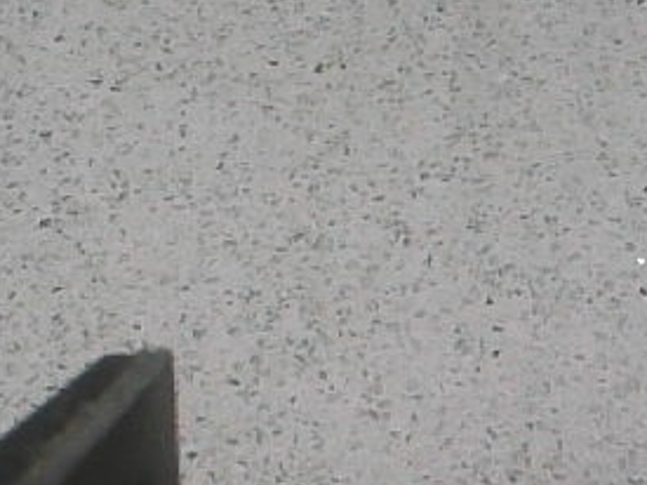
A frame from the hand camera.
the spot at [495, 170] camera range ... 32.2 cm
distance camera to the spot at [410, 333] ... 29.8 cm
nearest to cam (the spot at [302, 479]|the spot at [528, 71]) ... The spot at [302, 479]
the spot at [631, 140]–the spot at [417, 29] distance ... 7.4 cm
lens-to-spot at [125, 90] distance ... 34.3 cm
lens-to-spot at [631, 140] distance ... 32.4 cm
